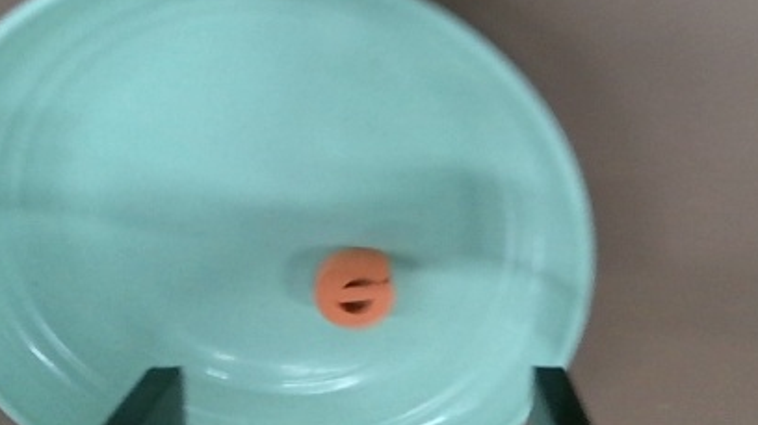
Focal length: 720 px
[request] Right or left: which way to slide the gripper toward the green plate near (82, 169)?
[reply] Left
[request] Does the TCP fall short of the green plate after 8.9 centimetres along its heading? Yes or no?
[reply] No
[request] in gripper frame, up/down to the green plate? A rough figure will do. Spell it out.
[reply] Up four centimetres
